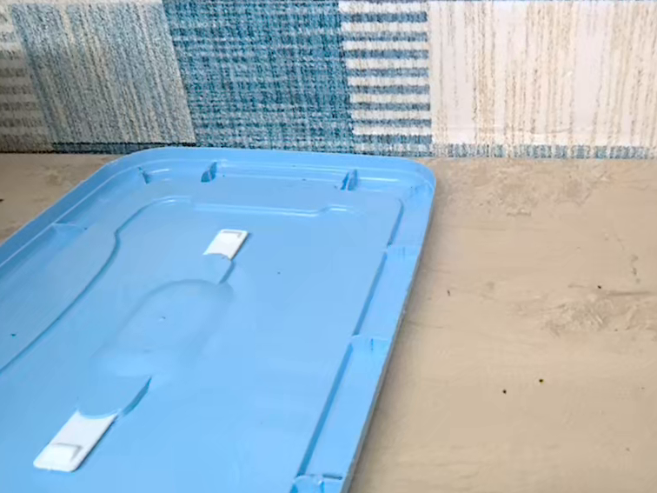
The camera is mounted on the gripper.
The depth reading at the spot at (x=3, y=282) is 0.39 metres.
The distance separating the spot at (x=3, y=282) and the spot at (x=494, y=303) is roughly 0.28 metres.
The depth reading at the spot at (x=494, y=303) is 0.32 metres.
